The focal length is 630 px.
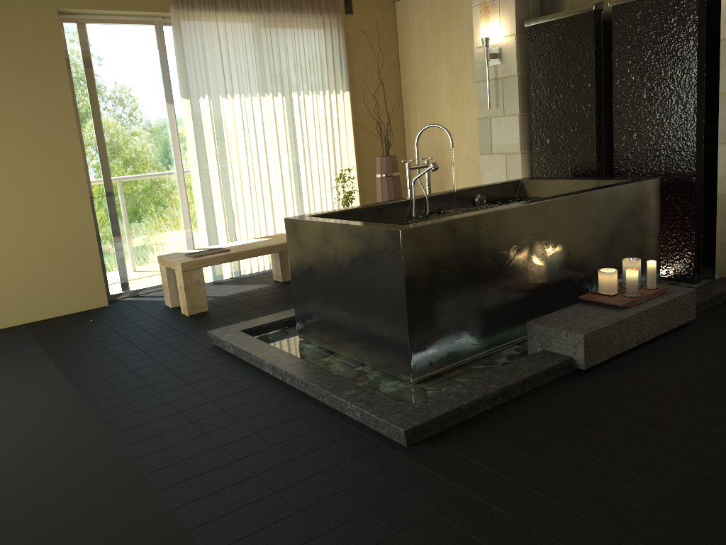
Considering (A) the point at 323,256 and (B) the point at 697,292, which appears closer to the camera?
(A) the point at 323,256

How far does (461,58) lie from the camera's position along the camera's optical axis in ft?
19.5

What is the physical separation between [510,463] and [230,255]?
304cm

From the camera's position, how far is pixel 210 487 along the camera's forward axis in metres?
2.24

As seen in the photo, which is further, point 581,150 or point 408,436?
point 581,150

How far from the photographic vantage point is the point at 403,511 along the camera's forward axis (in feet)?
6.52

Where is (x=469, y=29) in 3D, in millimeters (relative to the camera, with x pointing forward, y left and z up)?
(5783, -982, 2146)

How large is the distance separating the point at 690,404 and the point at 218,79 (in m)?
4.48

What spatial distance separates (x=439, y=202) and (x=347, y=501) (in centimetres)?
251

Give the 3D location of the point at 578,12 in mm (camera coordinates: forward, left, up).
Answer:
(4516, -1551, 1798)

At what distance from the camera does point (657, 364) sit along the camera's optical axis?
9.70ft

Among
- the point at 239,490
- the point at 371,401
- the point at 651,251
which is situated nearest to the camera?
the point at 239,490

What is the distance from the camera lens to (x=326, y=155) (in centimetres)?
621

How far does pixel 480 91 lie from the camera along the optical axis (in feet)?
17.7

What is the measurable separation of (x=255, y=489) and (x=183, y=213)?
3843mm

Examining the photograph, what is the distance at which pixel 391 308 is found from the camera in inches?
116

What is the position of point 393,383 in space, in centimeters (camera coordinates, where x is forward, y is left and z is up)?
(298, -14, -57)

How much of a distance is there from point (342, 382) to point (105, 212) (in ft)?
10.8

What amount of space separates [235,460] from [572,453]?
4.10ft

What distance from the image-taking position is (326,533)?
1912 mm

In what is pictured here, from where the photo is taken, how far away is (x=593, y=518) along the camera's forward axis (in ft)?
6.12

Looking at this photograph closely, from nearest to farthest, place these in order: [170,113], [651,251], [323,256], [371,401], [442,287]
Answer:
[371,401] < [442,287] < [323,256] < [651,251] < [170,113]

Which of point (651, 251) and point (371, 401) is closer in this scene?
point (371, 401)
